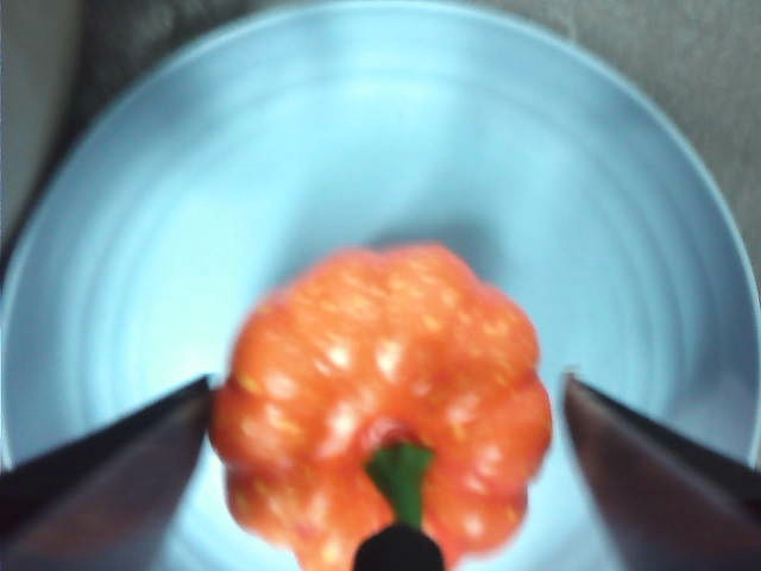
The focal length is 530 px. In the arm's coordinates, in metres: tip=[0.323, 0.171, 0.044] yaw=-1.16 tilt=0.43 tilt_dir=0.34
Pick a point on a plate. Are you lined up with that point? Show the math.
Plate: at (315, 130)
Where the gripper would land: (389, 387)
Offset right in the picture ≈ -0.022 m
Offset up in the picture ≈ 0.074 m
Picture right, in the arm's axes = (cos(yaw), sin(yaw)) = (cos(-1.16), sin(-1.16)) = (0.399, -0.917)
Picture up, in the arm's axes = (-sin(yaw), cos(yaw)) = (0.917, 0.399)
Move = offset right × picture right + offset up × picture up = -0.022 × (0.399, -0.917) + 0.074 × (0.917, 0.399) = (0.059, 0.050) m
Target = tip + move = (0.323, 0.171) + (0.059, 0.050) = (0.382, 0.221) m
Length of the move = √(0.059² + 0.050²) = 0.077 m
Lined up (within 0.02 m)? 0.077 ≥ 0.02, so no
